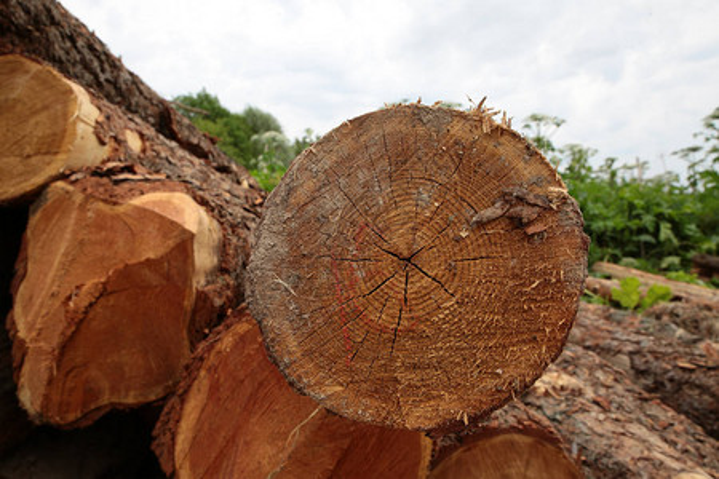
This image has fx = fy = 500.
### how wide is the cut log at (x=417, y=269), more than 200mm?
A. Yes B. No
A

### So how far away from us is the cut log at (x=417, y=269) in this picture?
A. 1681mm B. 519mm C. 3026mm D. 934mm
B

